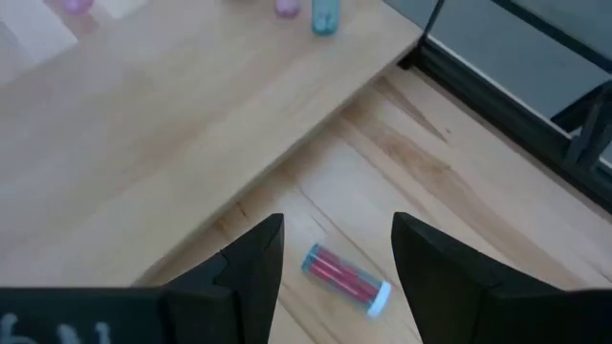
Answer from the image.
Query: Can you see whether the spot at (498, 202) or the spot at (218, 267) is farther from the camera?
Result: The spot at (498, 202)
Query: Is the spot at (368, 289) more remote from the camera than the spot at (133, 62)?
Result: No
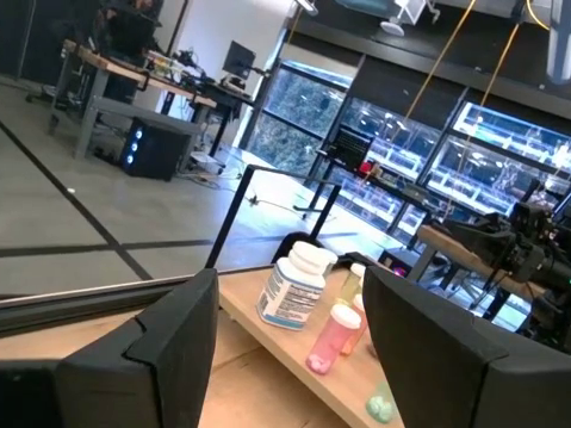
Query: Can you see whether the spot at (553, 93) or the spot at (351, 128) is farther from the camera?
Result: The spot at (351, 128)
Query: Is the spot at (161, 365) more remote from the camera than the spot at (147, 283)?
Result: No
